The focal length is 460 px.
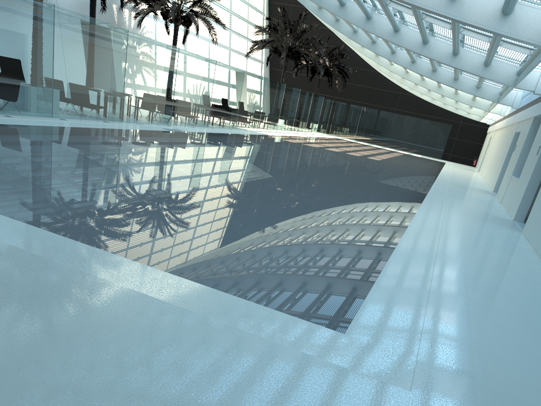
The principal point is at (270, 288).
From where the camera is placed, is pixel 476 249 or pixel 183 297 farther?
pixel 476 249

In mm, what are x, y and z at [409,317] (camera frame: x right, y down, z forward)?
(1239, 256, 4115)

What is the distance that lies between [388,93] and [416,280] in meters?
36.5

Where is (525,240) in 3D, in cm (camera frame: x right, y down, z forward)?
(500, -95, 904)

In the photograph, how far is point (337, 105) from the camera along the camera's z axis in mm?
37641

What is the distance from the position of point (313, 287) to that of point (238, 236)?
1501mm

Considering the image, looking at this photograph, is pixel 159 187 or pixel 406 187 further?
pixel 406 187

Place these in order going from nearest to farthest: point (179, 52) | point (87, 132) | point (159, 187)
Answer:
point (159, 187) → point (87, 132) → point (179, 52)

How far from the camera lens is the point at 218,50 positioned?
31.5m

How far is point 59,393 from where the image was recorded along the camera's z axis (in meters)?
2.24

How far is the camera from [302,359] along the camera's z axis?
300cm

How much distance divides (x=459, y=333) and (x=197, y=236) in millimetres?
2899

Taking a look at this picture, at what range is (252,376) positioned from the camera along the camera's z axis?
8.86 ft

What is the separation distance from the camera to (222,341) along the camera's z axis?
301 cm

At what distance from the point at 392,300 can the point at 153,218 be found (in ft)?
9.61

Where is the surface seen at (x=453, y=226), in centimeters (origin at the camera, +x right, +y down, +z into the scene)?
(351, -120, 886)

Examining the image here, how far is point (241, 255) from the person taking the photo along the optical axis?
488 centimetres

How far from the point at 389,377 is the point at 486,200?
13602 millimetres

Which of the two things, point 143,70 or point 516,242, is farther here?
point 143,70

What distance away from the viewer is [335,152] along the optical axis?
21636mm

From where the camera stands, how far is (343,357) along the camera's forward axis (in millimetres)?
3184

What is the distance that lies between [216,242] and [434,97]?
99.0ft

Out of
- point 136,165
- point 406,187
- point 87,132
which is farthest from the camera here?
point 406,187
